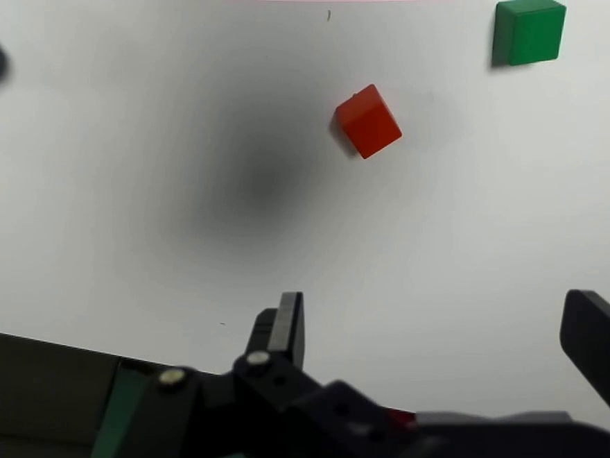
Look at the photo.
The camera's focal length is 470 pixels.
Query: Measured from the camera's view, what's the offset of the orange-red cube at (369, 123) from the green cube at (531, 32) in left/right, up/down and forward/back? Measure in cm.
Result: Left by 15.5 cm, then down by 7.8 cm, then forward by 3.8 cm.
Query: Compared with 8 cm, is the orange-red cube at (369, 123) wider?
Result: No.
